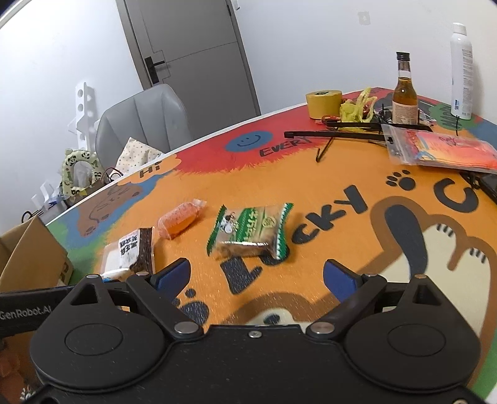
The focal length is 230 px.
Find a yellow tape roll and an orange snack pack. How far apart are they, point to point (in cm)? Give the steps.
Yellow tape roll: at (323, 104), depth ≈ 42.3 cm
Orange snack pack: at (180, 219), depth ≈ 26.0 cm
Offset across the image ≈ 31.3 cm
Depth offset = 42.3 - 26.0 = 16.3 cm
Total distance = √(offset across the image² + depth offset²) = √(31.3² + 16.3²) = 35.3 cm
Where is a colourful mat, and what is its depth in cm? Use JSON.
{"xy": [341, 192], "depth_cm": 25.4}
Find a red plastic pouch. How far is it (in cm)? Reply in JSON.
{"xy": [441, 149], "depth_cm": 23.6}
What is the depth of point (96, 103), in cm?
138.6
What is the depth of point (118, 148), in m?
0.906
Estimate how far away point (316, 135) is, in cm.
37.4
